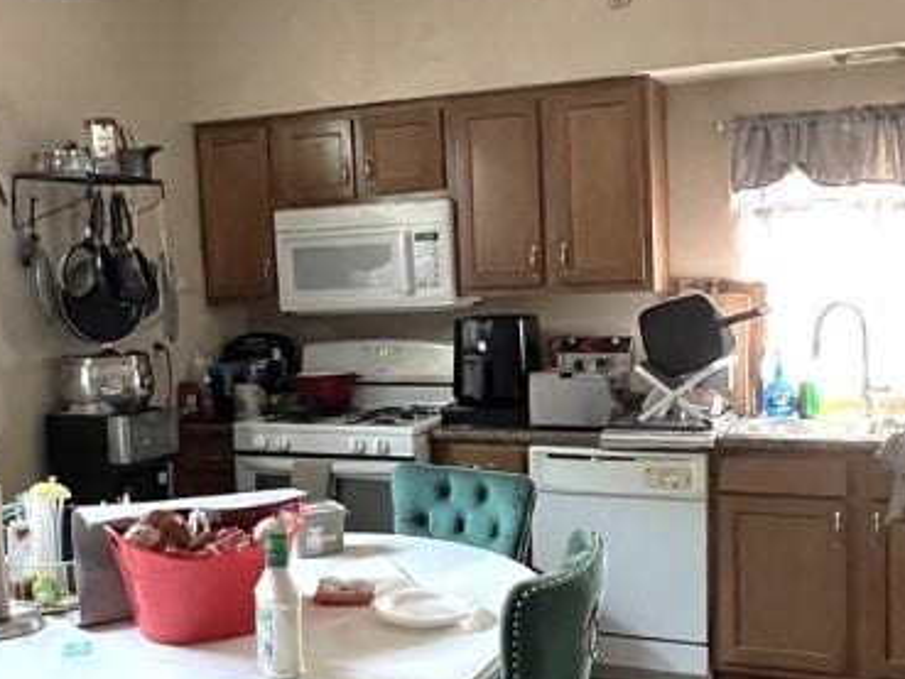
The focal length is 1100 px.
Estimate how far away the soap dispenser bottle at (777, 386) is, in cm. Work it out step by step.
Opposite edges: (778, 351), (777, 421)
True size: about 24.9 cm
Apparent size = sqrt((778 - 777)^2 + (421 - 351)^2) = 70 px
Depth = focal length * true size / apparent size = 1100 * 24.9 / 70 = 391.3 cm
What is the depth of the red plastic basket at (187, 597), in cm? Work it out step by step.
Opposite edges: (115, 562), (262, 562)
True size: about 27.2 cm
Apparent size = 262 - 115 = 147 px
Depth = focal length * true size / apparent size = 1100 * 27.2 / 147 = 203.5 cm
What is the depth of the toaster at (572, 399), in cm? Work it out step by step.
Opposite edges: (528, 399), (616, 399)
True size: about 30.8 cm
Apparent size = 616 - 528 = 88 px
Depth = focal length * true size / apparent size = 1100 * 30.8 / 88 = 385.0 cm
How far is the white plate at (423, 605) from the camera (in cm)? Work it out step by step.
Opposite edges: (373, 607), (472, 608)
True size: about 19.3 cm
Apparent size = sqrt((472 - 373)^2 + (608 - 607)^2) = 99 px
Depth = focal length * true size / apparent size = 1100 * 19.3 / 99 = 214.4 cm
